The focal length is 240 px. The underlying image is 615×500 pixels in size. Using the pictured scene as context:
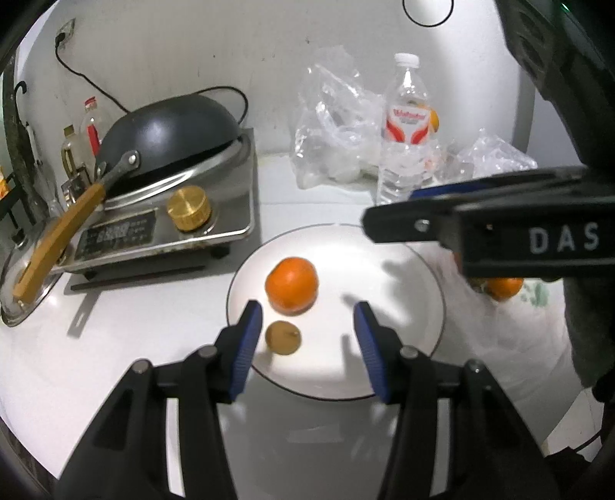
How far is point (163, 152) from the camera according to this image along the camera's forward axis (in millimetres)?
263

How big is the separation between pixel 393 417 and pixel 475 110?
2.867 ft

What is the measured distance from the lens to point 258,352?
0.509ft

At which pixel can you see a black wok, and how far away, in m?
[169, 131], 0.268 m

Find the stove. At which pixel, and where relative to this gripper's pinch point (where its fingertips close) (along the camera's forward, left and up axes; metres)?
(215,215), offset (0.074, 0.082, 0.065)

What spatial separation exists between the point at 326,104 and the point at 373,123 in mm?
83

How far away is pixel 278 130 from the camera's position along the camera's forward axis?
1.796 ft

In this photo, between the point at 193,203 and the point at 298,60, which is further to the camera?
the point at 298,60

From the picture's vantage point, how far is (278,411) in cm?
13.6

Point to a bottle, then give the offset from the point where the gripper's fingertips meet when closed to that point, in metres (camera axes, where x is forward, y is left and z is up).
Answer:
[406,131], offset (0.106, -0.120, 0.174)

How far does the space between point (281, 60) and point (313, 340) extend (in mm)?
584

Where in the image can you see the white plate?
(404, 292)

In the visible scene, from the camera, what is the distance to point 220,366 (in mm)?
70

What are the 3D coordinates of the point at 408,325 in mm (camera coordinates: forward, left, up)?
(174, -84, -63)

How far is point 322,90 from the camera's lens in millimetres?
301

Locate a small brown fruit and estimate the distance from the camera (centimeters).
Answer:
[283,337], 15.5 centimeters

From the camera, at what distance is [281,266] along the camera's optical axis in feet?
0.589

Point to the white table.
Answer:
(154, 346)

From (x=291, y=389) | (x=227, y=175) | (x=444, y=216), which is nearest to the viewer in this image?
(x=444, y=216)

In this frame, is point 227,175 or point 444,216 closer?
point 444,216

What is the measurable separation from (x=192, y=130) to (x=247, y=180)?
15.6 cm

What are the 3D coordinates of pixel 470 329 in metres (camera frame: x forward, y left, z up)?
(0.169, -0.152, -0.075)

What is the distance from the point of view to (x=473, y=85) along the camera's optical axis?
1.558 ft
